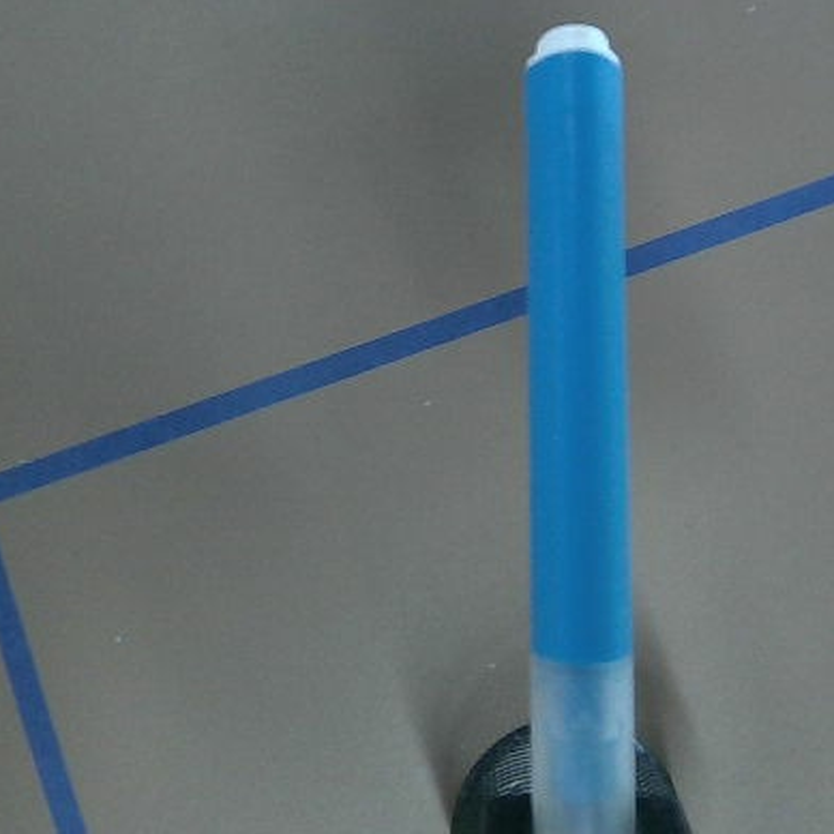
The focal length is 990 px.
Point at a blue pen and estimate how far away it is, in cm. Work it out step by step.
Location: (573, 82)
Opposite edges: (533, 430), (627, 429)
Size in the image = √((627 − 533)² + (430 − 429)²) = 94 px
Actual size ≈ 1.5 cm
Distance = focal length × actual size ÷ size in the image = 990 × 1.5 ÷ 94 = 15.8 cm
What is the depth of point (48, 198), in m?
0.378
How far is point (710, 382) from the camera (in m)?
0.380
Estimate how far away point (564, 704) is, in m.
0.148
